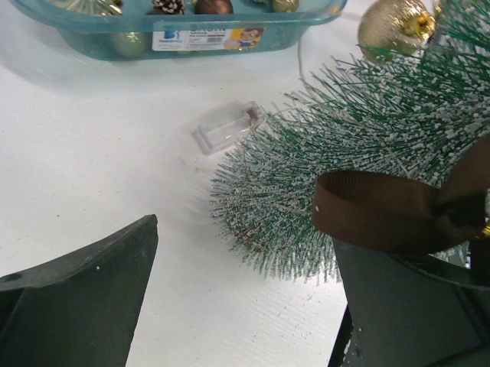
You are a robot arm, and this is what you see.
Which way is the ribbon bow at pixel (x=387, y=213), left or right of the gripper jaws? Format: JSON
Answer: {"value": "right"}
